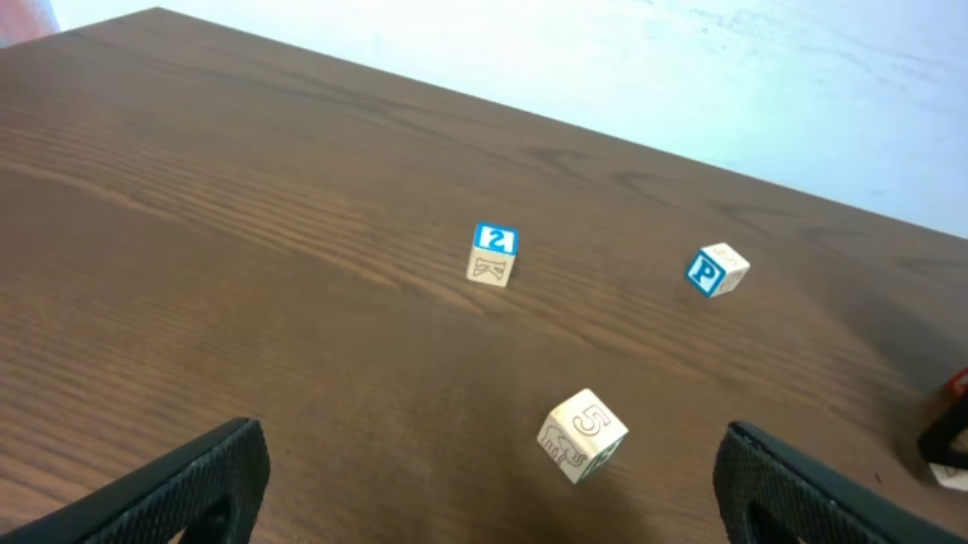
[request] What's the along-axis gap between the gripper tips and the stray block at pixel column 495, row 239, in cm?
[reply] 24.0 cm
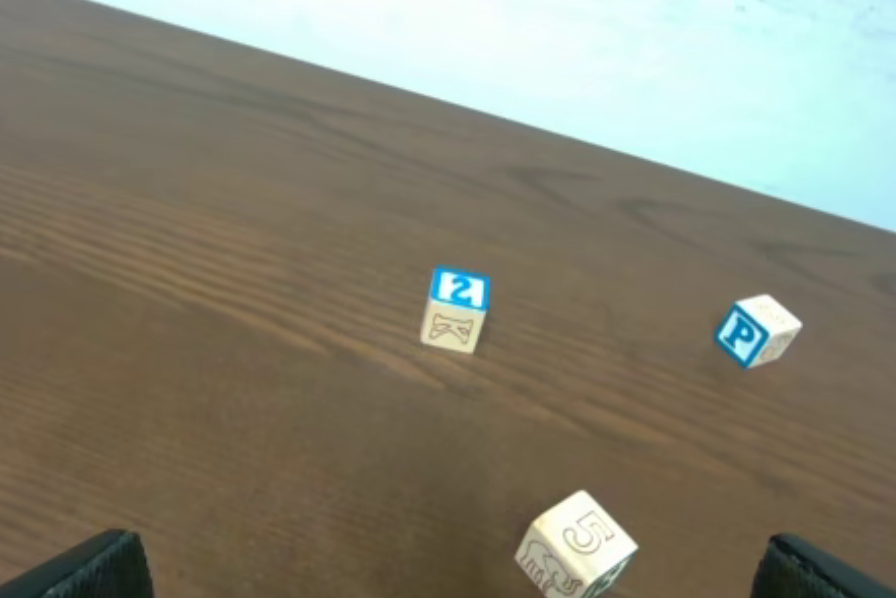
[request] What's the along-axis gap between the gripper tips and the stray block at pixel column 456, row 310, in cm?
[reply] 23.0 cm
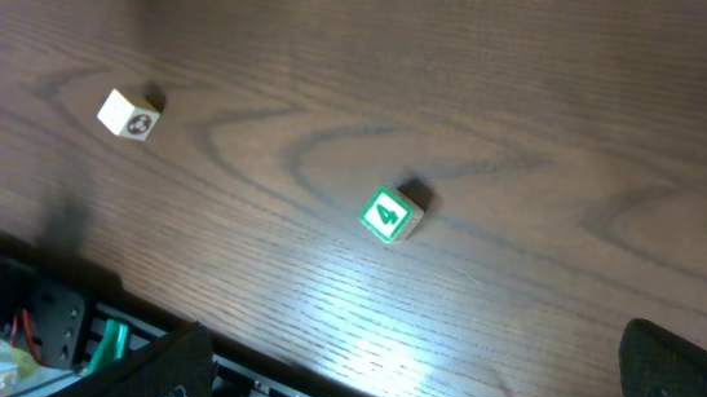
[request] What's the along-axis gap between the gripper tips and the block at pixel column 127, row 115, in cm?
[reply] 28.0 cm
